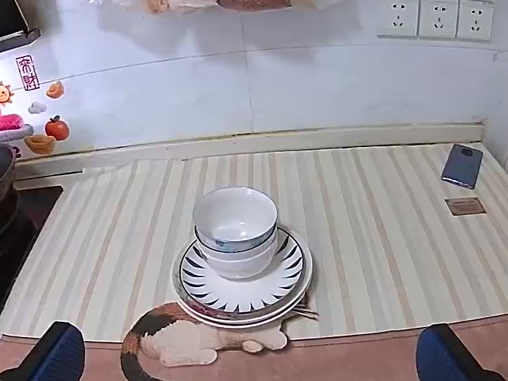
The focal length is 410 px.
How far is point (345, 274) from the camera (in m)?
0.587
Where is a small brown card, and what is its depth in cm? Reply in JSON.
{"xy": [460, 206], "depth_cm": 67.5}
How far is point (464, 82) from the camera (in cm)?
76.1
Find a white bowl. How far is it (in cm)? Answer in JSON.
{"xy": [231, 218], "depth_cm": 56.6}
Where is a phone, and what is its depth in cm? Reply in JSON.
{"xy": [464, 161], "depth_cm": 77.1}
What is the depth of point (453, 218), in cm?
65.5
